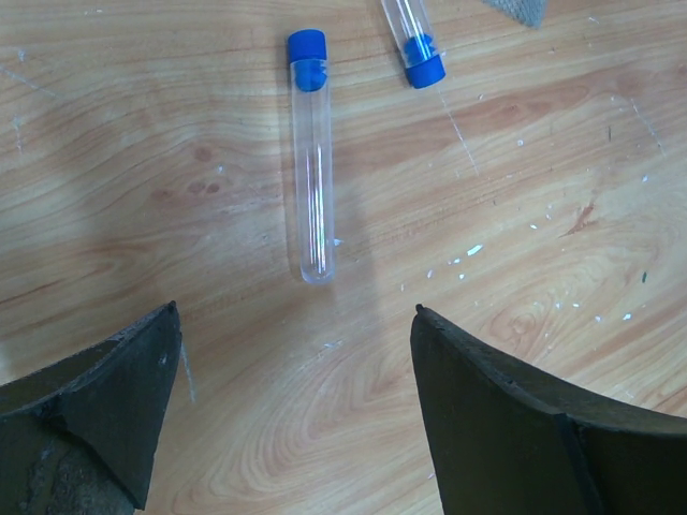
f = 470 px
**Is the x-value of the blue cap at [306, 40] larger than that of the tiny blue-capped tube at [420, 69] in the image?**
no

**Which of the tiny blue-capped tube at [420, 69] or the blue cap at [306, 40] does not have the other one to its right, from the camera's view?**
the tiny blue-capped tube

